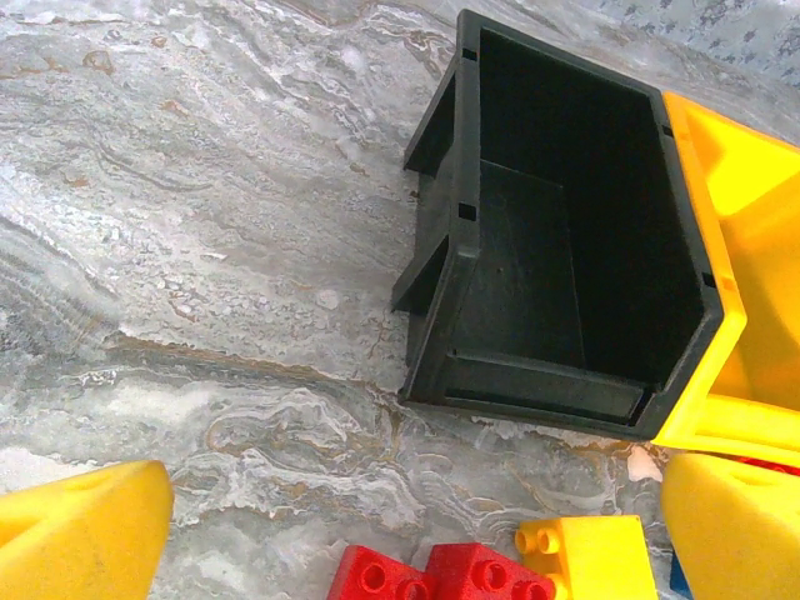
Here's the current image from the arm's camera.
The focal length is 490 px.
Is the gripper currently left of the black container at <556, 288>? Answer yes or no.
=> Yes
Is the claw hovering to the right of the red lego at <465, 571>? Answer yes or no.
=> No
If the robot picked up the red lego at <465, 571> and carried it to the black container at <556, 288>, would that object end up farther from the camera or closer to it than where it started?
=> Farther
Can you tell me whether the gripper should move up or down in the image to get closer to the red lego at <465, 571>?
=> Down
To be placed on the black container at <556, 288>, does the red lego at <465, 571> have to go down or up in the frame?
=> Up
